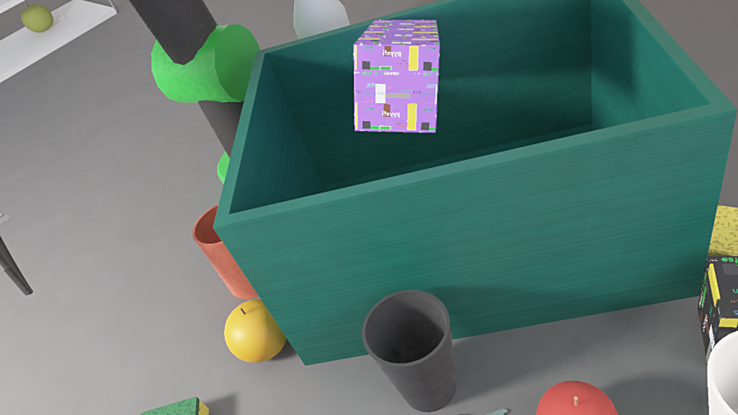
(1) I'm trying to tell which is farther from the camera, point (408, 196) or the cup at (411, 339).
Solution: It's the cup at (411, 339).
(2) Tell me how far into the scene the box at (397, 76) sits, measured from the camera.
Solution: Roughly 465 mm from the viewpoint.
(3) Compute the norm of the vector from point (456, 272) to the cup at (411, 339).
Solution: 86 mm
